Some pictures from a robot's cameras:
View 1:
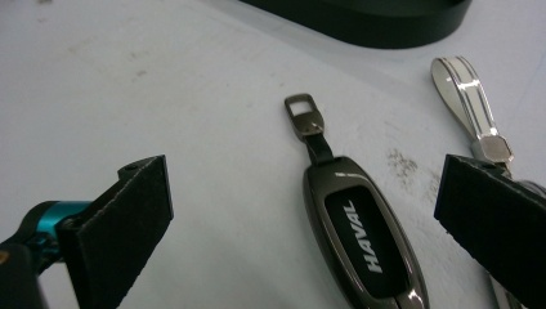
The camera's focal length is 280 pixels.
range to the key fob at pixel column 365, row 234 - 13.4 cm
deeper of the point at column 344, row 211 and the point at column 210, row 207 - the point at column 210, row 207
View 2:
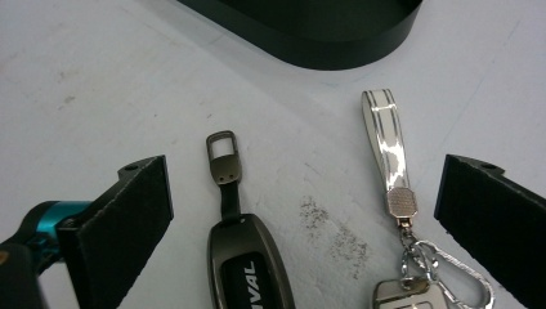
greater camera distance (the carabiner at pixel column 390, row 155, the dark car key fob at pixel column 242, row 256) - the carabiner
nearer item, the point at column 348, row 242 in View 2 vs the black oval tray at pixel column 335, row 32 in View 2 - the point at column 348, row 242 in View 2
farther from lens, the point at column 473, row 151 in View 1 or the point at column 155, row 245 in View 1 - the point at column 473, row 151 in View 1
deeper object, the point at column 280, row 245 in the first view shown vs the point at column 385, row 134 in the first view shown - the point at column 385, row 134 in the first view shown
